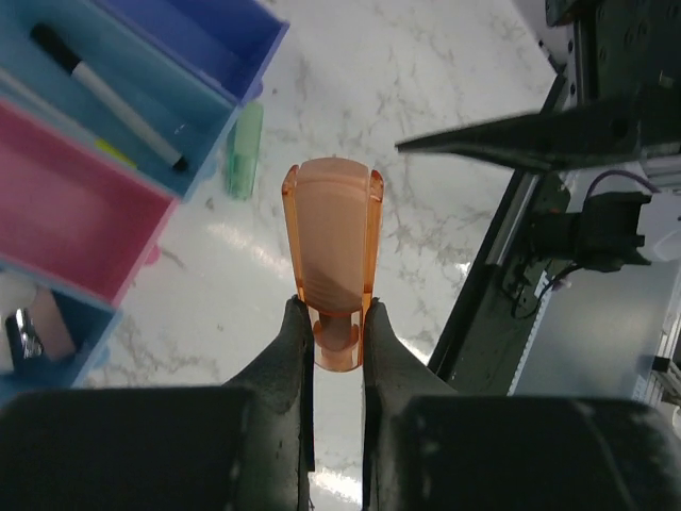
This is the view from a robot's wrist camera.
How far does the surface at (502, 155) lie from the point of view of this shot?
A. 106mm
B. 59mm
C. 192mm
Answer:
C
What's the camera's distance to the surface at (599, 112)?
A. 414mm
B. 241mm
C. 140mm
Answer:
C
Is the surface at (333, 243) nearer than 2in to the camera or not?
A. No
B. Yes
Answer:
A
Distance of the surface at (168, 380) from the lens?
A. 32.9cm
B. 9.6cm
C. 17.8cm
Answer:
A
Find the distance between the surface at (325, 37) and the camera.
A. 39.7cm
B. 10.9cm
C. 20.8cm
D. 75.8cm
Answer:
A
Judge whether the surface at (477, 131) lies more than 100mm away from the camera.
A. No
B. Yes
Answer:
B
